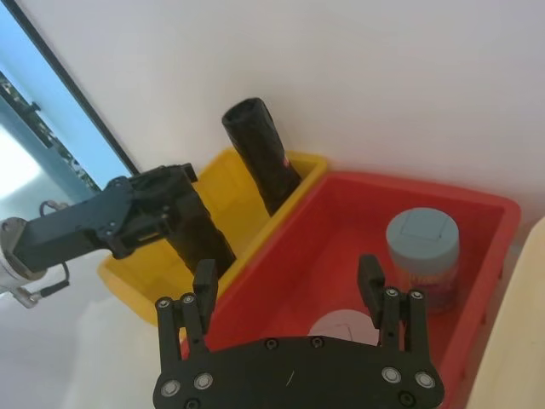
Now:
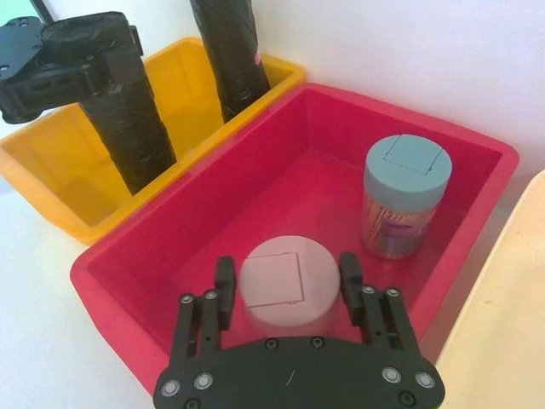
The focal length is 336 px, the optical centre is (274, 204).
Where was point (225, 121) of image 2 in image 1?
[269, 215]
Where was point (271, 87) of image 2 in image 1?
[301, 179]
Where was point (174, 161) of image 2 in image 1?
[235, 258]
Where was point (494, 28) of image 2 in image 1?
[467, 114]
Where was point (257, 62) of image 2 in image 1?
[286, 165]
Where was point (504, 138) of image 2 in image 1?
[508, 191]
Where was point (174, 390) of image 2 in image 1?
on the gripper
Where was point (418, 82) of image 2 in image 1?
[421, 157]
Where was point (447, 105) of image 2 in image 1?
[451, 171]
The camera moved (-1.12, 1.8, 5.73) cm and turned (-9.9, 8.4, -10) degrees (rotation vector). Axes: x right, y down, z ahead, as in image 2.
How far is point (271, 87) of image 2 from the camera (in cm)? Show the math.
In image 1: (301, 179)
Lens distortion: small
With the camera's turn undone = (301, 179) rotated by (9.9, -8.4, 10) degrees = (261, 120)
Shift in y = 120 - 87 = 33 px
Pixels from centre = 120 - 204 = -84 px
Depth = (focal length * move down - pixels from centre * move ahead) / shift = (336 * 1.8 - (-84) * 5.73) / 33 = (604.8 - (-481.32)) / 33 = 1086.12 / 33 = 32.9 cm
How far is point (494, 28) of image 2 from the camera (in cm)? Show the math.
In image 1: (467, 114)
Lens distortion: small
With the camera's turn undone = (467, 114) rotated by (9.9, -8.4, 10) degrees = (431, 89)
Shift in x = 431 - 494 = -63 px
Pixels from centre = 431 - 274 = 157 px
Depth = (focal length * move right - pixels from centre * move ahead) / shift = (336 * (-1.12) - 157 * 5.73) / (-63) = (-376.32 - 899.61) / (-63) = -1275.93 / (-63) = 20.3 cm
